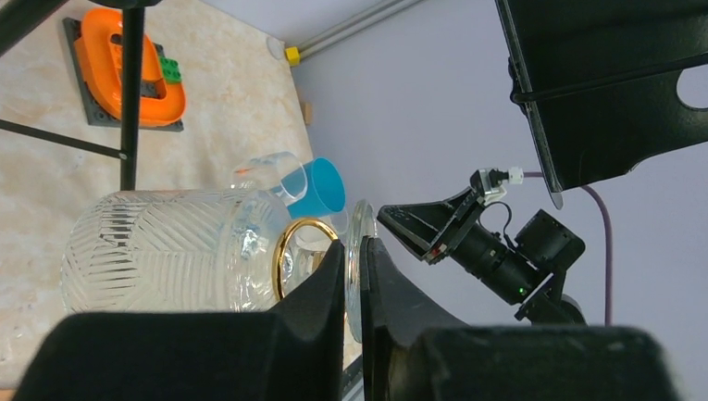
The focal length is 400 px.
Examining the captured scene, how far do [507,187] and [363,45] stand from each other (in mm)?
443

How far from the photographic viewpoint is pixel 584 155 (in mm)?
165

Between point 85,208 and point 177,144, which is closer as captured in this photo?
point 85,208

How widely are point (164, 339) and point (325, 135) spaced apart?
0.94 m

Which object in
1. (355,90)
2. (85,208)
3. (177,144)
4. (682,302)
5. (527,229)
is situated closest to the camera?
(85,208)

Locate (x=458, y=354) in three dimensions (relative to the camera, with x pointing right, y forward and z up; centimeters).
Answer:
(0.8, 3.2, -1.2)

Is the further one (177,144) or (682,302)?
(682,302)

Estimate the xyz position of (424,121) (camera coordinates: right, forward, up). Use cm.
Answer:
(14.9, 84.5, 16.7)

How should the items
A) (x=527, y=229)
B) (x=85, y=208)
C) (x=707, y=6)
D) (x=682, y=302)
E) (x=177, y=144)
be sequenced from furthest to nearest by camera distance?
(x=682, y=302)
(x=177, y=144)
(x=527, y=229)
(x=85, y=208)
(x=707, y=6)

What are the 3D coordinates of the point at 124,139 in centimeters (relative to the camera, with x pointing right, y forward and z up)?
(-18.7, 32.4, 5.0)

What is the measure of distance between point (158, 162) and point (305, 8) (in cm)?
45.8

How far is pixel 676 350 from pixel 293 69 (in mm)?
947

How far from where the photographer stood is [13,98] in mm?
393

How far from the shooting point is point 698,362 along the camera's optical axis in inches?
25.46

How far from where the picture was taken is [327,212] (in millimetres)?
550

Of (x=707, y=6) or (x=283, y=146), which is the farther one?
(x=283, y=146)

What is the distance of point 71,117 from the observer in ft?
1.44

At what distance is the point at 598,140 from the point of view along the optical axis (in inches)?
6.35

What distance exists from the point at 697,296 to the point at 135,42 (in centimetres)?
84.1

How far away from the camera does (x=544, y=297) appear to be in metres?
0.47

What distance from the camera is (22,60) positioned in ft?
1.35

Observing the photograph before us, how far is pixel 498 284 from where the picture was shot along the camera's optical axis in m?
0.49
